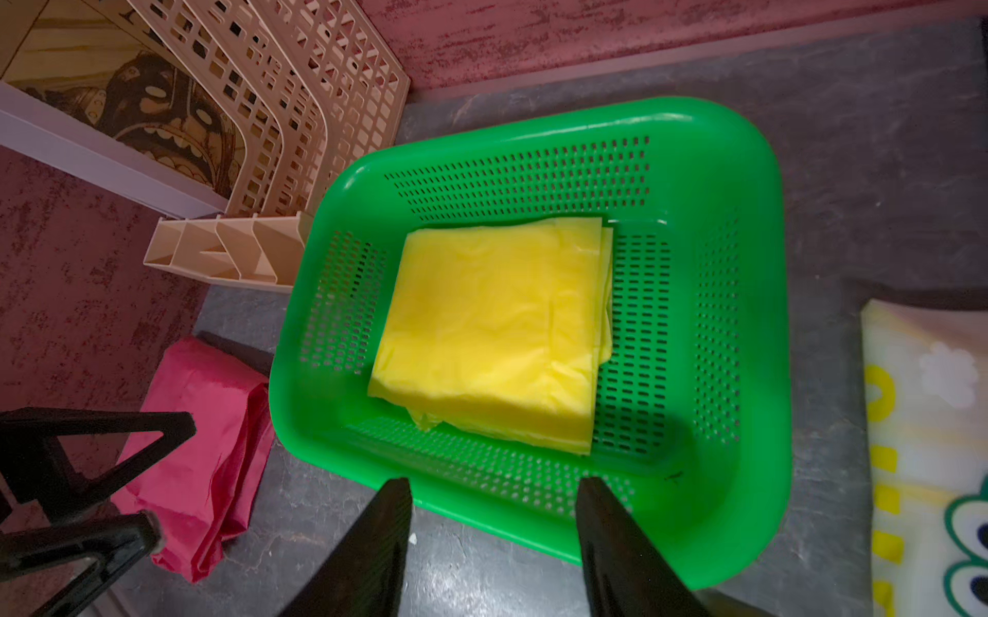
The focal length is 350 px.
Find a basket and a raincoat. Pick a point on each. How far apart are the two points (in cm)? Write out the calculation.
Basket: pixel (748, 266), depth ~ 18.7 cm
Raincoat: pixel (492, 332), depth ~ 31.6 cm
Difference across the image ~ 14.3 cm
Depth difference = 31.6 - 18.7 = 12.9 cm
Straight-line distance = sqrt(difference across the image**2 + depth difference**2) = sqrt(14.3**2 + 12.9**2) = 19.3 cm
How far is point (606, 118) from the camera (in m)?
0.243
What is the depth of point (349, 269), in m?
0.379
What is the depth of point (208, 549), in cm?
39.2
